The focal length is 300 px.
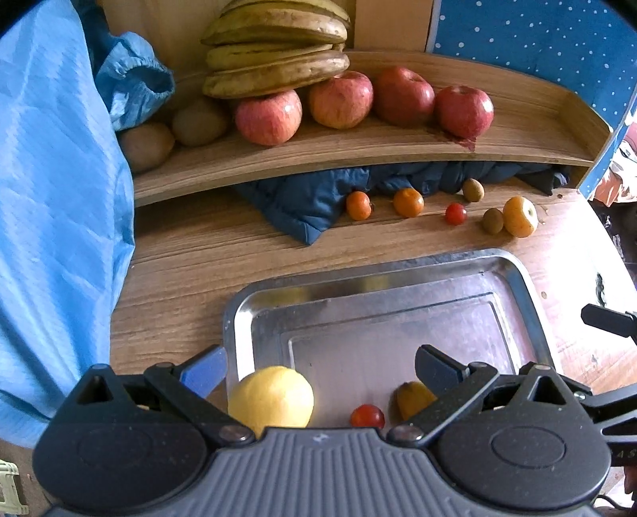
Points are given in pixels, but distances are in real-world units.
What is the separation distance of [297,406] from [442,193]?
283 millimetres

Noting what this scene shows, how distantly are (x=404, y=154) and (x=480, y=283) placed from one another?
147 mm

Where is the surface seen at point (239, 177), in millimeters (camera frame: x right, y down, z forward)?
(-72, -88, 251)

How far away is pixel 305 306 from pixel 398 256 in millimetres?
103

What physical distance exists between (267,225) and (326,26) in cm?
20.4

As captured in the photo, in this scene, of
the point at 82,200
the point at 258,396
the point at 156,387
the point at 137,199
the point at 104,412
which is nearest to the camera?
the point at 104,412

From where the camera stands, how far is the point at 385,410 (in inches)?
8.31

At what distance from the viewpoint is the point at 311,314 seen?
0.798 feet

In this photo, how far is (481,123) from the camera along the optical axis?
9.63 inches

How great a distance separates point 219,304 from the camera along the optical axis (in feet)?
0.823

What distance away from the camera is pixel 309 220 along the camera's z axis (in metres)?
0.279

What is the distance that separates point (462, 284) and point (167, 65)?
0.384 meters

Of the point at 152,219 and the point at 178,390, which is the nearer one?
the point at 178,390

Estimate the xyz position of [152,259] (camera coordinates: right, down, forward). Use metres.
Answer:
(-0.176, -0.016, 0.276)

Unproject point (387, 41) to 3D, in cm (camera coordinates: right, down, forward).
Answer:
(7.6, -26.1, 24.6)

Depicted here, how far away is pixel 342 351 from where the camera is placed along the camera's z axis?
230 millimetres

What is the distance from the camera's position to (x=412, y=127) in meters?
0.273

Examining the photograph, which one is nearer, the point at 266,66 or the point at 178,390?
the point at 178,390

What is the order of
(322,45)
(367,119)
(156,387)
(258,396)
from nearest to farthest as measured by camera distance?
1. (156,387)
2. (258,396)
3. (322,45)
4. (367,119)

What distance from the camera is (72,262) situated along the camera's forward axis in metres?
0.181

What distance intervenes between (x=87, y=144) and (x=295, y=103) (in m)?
0.188

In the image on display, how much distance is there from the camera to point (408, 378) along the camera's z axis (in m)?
0.223

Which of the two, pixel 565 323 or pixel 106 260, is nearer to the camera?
pixel 106 260
